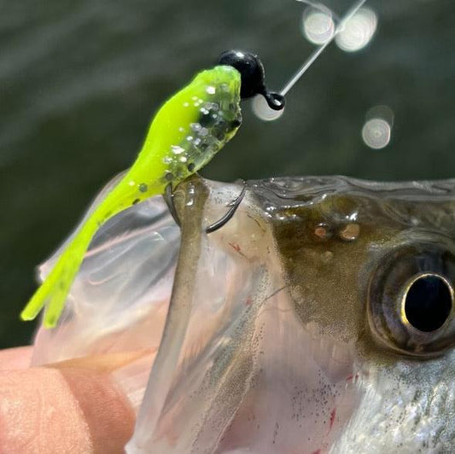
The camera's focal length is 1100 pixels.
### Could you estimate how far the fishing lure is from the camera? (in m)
0.14 metres

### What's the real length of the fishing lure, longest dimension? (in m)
0.05 metres

